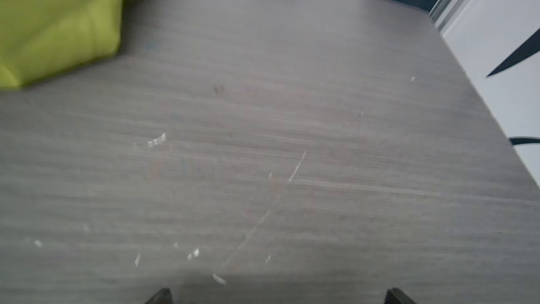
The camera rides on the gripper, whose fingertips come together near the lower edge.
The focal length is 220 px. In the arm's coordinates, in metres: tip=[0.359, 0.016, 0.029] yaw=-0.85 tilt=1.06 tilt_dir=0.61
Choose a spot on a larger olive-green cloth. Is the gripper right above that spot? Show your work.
Larger olive-green cloth: at (51, 28)
Spot straight below the gripper: (273, 302)
Offset right in the image ≈ -0.142 m
Offset up in the image ≈ 0.133 m
Image right, in the arm's axes = (cos(yaw), sin(yaw)) = (cos(-0.85), sin(-0.85)) = (0.660, -0.751)
Image up, in the arm's axes = (-sin(yaw), cos(yaw)) = (0.751, 0.660)
Move = offset right × image right + offset up × image up = -0.142 × (0.660, -0.751) + 0.133 × (0.751, 0.660) = (0.006, 0.194) m
New position = tip + move = (0.359, 0.016) + (0.006, 0.194) = (0.365, 0.210) m
Distance to move = √(0.006² + 0.194²) = 0.194 m
Lined up (within 0.02 m)? 0.194 ≥ 0.02, so no
